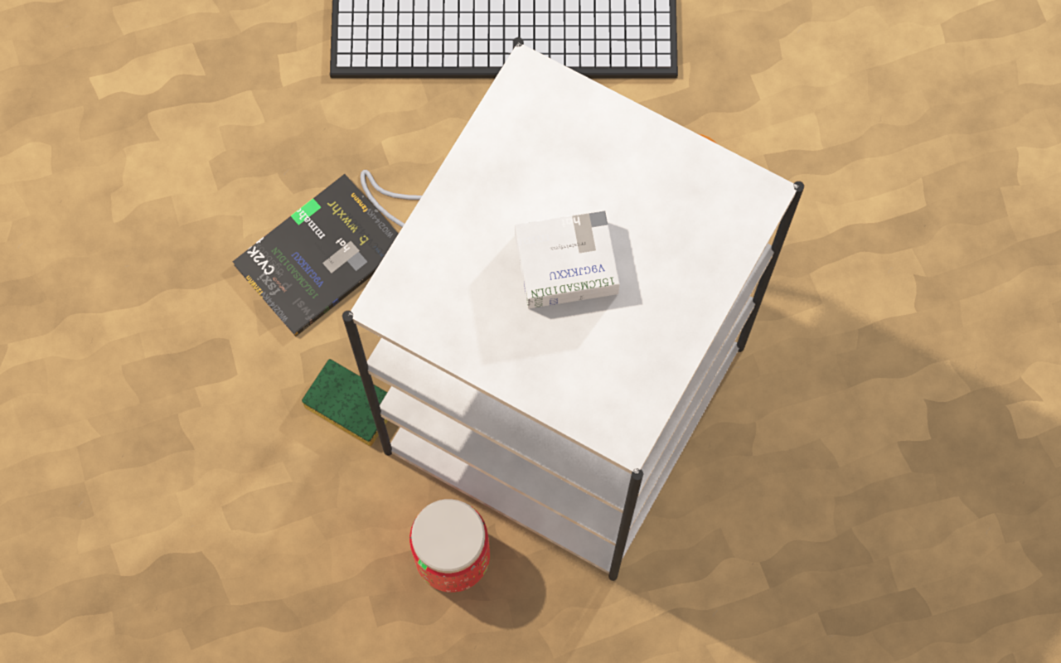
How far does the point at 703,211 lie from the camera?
177.6cm

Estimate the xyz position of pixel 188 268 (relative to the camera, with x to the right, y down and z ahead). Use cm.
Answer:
(-41.5, -7.6, 231.2)

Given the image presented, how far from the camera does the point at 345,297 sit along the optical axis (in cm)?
230.0

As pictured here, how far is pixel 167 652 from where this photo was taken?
2174 millimetres

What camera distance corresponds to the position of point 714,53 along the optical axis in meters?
2.40

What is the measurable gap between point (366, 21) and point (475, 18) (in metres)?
0.14

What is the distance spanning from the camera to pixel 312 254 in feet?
7.55

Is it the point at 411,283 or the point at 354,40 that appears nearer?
the point at 411,283

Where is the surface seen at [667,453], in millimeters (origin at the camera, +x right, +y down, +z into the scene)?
(148, 132, 2056)

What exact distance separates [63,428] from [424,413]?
475 millimetres

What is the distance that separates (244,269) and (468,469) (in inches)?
14.43

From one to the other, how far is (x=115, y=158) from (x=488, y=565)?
0.69m

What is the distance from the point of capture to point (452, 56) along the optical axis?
93.60 inches

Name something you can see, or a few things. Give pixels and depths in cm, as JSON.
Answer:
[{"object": "jar", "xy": [450, 545], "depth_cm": 208.5}, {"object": "box", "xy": [566, 259], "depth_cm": 173.1}]

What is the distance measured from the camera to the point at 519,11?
7.872ft

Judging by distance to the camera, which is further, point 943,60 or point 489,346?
point 943,60

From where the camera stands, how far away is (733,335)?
209.6 cm

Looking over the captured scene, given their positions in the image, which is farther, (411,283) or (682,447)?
(682,447)
